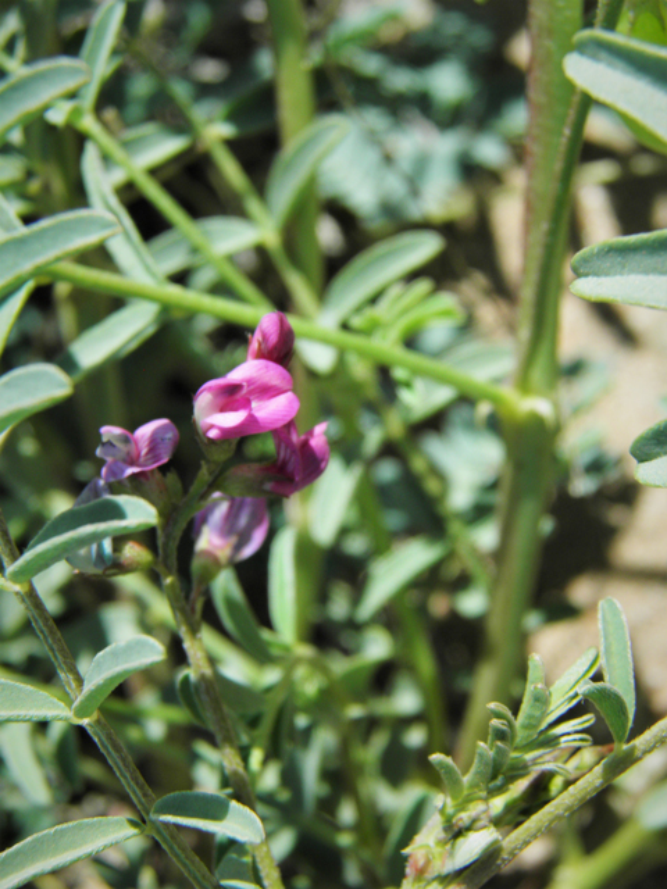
(1) Grasp planning: width of the flower cluster?
Solution: Roughly 2.0 cm
(2) Along its longest axis, how long is the small oval leaflet seen at (82, 532)?
Solution: Roughly 1.2 cm
